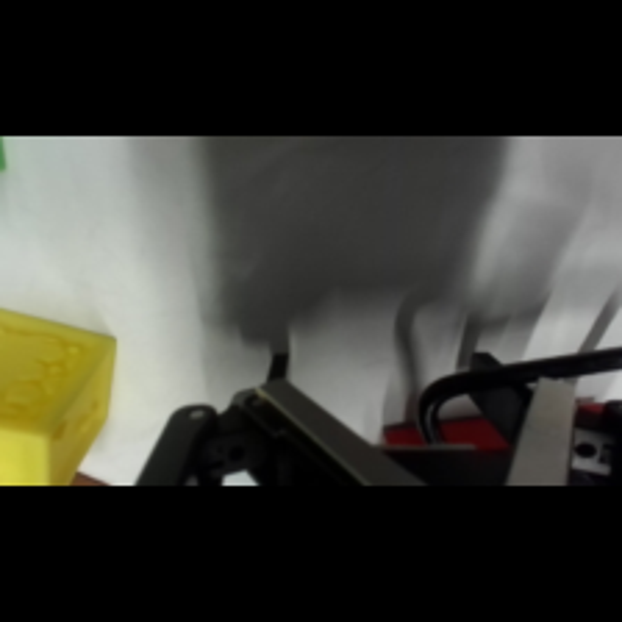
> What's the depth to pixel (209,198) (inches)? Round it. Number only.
5
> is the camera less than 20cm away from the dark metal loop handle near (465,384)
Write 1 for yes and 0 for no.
1
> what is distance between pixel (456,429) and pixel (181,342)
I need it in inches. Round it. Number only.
6
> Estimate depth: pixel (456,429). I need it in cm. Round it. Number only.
18
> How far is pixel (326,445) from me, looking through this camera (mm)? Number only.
80
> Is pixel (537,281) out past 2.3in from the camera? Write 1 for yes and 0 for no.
1
